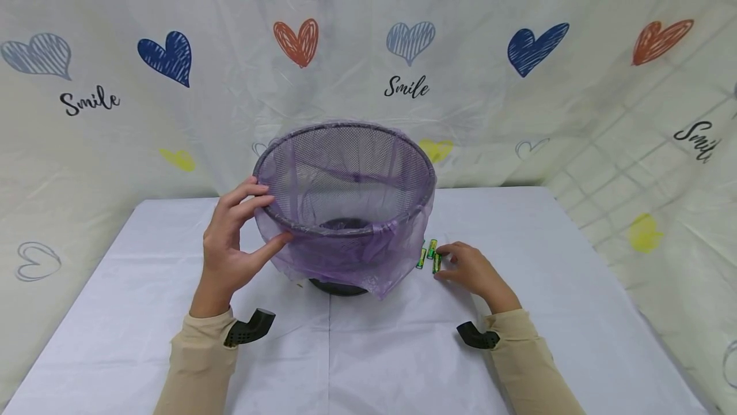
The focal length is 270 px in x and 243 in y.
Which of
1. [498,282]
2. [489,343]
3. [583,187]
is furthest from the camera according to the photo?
[583,187]

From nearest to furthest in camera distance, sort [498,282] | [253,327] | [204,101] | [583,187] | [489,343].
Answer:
[253,327]
[489,343]
[498,282]
[204,101]
[583,187]

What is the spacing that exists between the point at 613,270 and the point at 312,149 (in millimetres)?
629

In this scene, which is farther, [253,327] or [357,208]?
[357,208]

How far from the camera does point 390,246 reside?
1.009 ft

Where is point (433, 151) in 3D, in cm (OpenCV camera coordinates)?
(17.3, -14.5, 63.3)

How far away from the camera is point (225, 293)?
317 mm

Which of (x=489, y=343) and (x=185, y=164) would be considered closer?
(x=489, y=343)

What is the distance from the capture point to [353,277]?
346 millimetres

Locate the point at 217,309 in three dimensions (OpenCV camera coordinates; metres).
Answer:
(-0.167, 0.133, 0.317)

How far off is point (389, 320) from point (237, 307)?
27.9cm

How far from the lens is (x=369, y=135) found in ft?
1.402

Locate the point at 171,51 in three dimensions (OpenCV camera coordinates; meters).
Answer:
(-0.292, -0.269, 0.420)

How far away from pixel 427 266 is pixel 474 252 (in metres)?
0.105

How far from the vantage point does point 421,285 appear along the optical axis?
51.9cm

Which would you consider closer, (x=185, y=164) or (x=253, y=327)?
(x=253, y=327)

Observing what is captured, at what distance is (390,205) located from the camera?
47.2 cm

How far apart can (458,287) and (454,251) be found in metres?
0.081

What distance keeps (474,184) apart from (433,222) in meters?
0.202

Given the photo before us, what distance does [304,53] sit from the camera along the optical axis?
0.475m

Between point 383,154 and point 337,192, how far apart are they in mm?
139

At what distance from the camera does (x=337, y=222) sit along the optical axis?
0.573 m

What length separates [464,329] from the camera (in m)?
0.420
